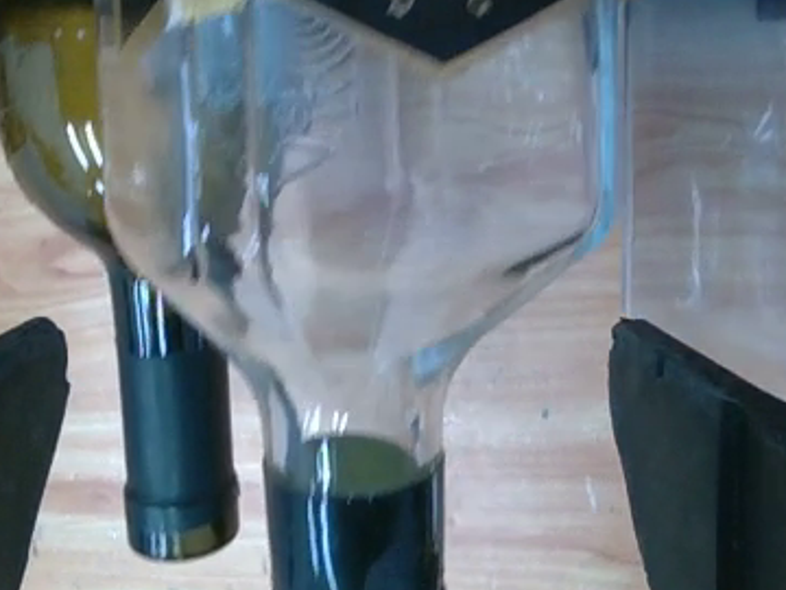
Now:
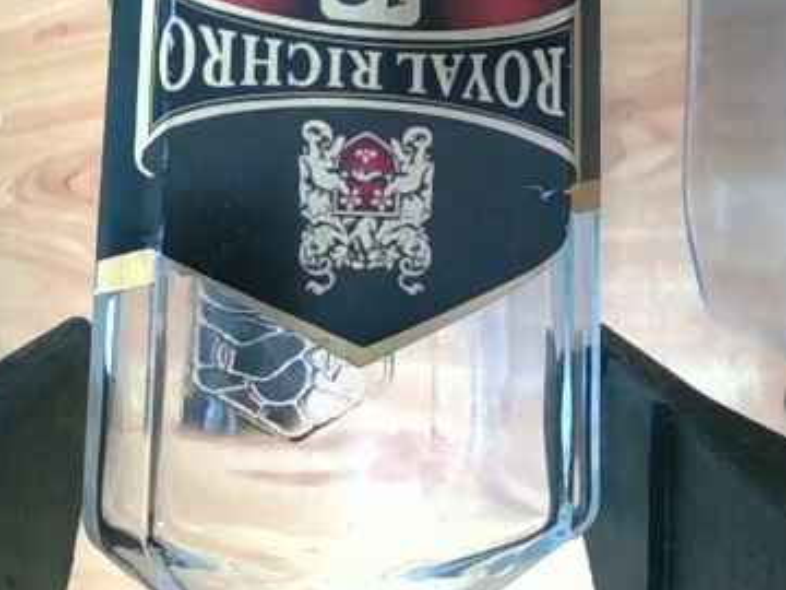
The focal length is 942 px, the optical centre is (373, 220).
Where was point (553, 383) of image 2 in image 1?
moved
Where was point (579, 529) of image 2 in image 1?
moved
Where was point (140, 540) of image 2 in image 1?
moved
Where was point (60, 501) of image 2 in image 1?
on the gripper
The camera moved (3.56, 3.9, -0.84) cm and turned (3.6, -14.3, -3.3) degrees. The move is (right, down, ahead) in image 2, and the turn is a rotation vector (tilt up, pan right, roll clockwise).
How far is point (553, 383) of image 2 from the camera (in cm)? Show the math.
Match in image 1: it moved, so can't triangulate
Depth ≈ 11.1 cm
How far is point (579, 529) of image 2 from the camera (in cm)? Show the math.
Match in image 1: it moved, so can't triangulate
Depth ≈ 11.4 cm
